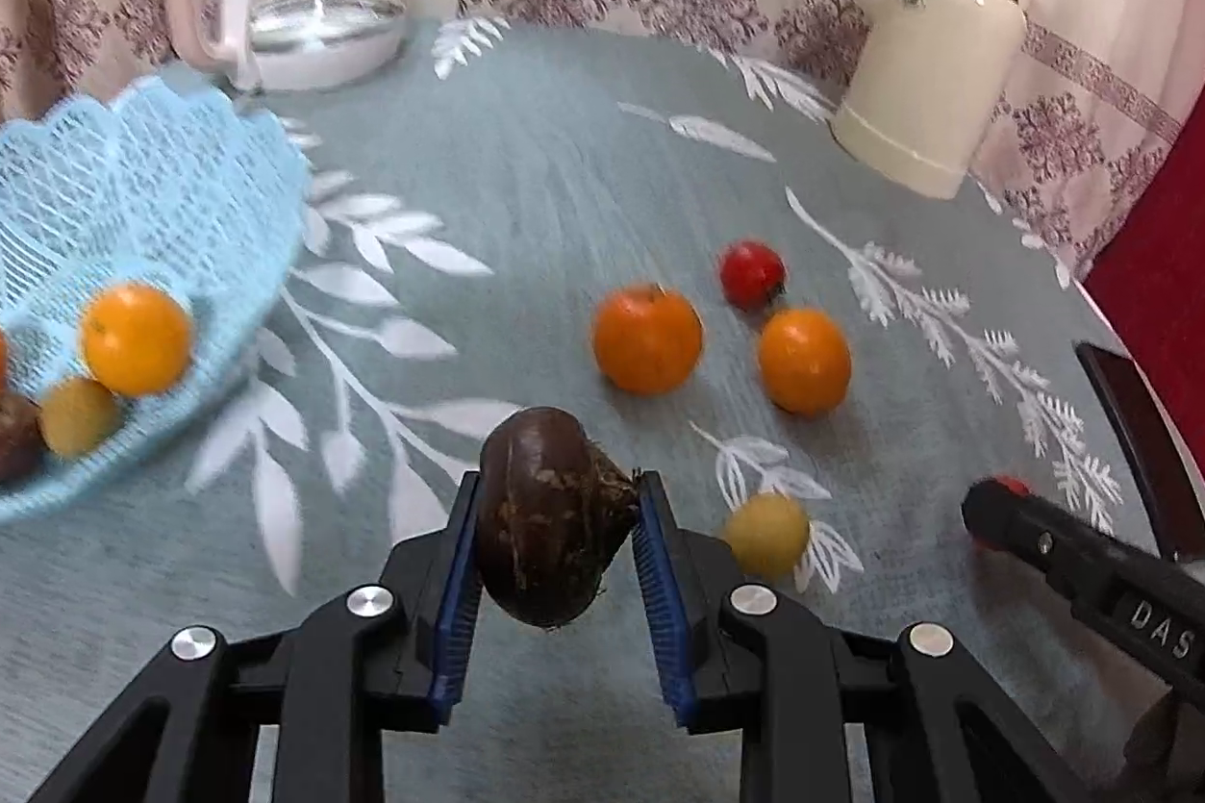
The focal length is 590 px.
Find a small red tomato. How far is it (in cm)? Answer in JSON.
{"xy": [750, 273], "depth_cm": 24.3}
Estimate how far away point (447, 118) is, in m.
0.341
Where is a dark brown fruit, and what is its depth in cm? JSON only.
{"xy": [547, 515], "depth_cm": 9.7}
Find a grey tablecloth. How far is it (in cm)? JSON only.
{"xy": [514, 174], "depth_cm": 30.1}
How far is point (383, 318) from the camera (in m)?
0.218
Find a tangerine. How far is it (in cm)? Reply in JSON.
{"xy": [646, 337], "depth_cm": 19.4}
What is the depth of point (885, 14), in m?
0.357
